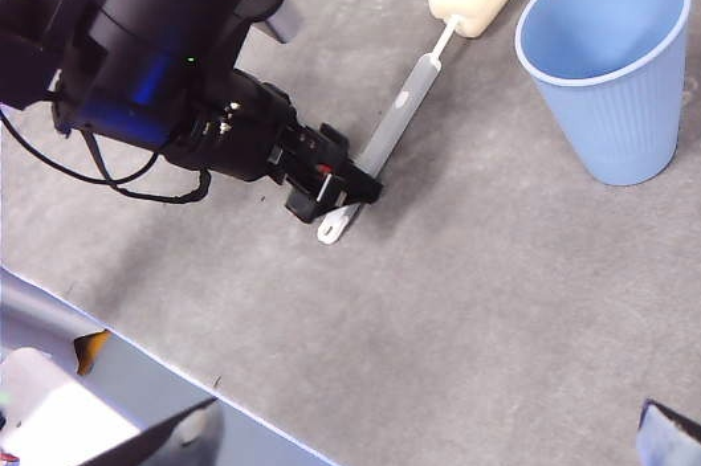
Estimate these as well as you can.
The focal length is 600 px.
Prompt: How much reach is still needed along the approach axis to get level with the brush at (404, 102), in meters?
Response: 0.369

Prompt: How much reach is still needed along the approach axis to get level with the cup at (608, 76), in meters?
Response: 0.175

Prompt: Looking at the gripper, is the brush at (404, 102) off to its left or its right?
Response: left

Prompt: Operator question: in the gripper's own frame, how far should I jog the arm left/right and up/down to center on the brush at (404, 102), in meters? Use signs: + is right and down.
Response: (-0.022, -0.047)

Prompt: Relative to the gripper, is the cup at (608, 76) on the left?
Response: Nope

